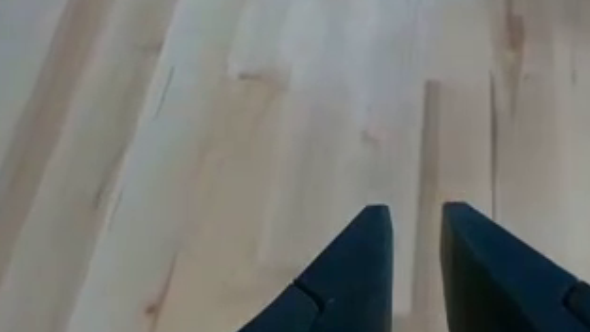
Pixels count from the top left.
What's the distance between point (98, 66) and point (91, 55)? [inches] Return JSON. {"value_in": 0.5}
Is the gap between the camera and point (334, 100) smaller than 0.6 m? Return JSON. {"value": true}
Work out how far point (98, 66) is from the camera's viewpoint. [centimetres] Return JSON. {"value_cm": 41.9}
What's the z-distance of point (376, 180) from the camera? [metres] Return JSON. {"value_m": 0.366}
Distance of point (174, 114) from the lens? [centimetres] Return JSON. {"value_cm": 39.8}
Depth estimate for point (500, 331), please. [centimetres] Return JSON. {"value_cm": 7.3}
